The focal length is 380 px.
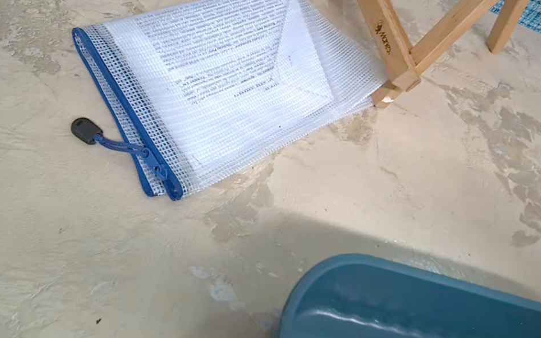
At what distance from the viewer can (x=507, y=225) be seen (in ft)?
1.14

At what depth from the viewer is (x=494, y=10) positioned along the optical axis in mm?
545

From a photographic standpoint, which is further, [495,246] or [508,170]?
[508,170]

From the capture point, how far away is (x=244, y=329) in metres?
0.24

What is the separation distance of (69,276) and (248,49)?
0.744ft

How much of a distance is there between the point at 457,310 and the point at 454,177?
0.15 metres

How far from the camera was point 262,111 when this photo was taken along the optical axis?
1.065ft

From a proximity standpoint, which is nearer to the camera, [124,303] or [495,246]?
[124,303]

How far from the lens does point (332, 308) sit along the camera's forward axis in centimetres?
25.7

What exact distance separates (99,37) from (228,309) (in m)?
0.21

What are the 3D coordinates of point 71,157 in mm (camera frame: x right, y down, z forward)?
(-136, -8, 262)

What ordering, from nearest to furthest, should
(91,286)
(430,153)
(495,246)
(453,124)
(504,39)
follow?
(91,286)
(495,246)
(430,153)
(453,124)
(504,39)

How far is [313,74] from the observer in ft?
1.18

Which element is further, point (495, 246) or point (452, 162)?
point (452, 162)

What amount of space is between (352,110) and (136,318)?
0.798 ft

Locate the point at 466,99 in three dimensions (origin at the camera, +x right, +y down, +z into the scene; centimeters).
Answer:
(21.3, -7.2, 41.8)

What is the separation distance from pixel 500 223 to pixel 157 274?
294 millimetres

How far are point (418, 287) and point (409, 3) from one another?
1.238 ft

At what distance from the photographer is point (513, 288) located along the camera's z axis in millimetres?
316

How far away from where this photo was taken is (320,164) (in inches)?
12.63

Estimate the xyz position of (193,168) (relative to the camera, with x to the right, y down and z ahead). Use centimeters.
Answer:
(-5.6, -0.1, 27.6)

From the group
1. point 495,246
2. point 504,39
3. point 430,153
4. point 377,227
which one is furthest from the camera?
point 504,39

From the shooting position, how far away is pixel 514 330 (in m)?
0.25
